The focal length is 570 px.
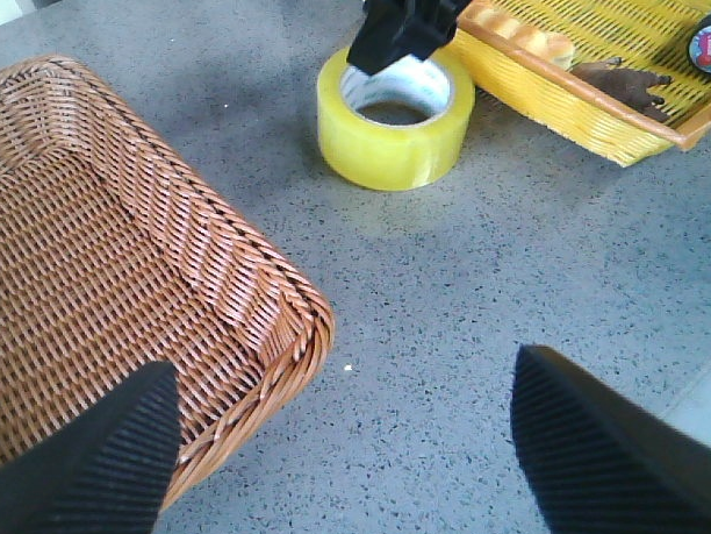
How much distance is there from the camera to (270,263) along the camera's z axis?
0.973 ft

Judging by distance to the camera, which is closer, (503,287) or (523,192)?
(503,287)

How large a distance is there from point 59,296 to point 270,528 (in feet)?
0.63

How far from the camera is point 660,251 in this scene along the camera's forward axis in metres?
0.36

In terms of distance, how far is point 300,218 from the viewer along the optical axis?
15.74 inches

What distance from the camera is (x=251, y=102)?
1.563ft

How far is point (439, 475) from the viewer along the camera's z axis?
0.29 metres

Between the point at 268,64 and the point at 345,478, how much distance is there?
36.4 cm

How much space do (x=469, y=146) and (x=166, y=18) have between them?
33.7 centimetres

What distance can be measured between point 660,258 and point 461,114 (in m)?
0.16

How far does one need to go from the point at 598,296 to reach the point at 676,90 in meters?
0.20

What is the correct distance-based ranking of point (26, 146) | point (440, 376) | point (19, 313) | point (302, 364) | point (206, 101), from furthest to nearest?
point (206, 101) → point (26, 146) → point (19, 313) → point (440, 376) → point (302, 364)

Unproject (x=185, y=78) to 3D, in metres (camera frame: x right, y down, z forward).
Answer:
(-0.150, -0.166, 0.500)

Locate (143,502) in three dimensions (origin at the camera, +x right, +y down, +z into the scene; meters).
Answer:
(-0.033, 0.037, 0.092)

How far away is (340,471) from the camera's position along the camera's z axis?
0.30 metres

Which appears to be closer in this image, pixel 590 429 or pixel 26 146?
pixel 590 429

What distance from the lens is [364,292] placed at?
0.36 metres

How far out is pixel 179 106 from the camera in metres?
0.48

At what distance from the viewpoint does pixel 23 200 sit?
1.333 ft

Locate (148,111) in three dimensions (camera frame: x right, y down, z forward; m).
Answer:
(-0.174, -0.131, 0.477)

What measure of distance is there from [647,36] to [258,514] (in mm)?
468

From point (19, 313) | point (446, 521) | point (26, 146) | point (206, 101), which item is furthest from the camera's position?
point (206, 101)
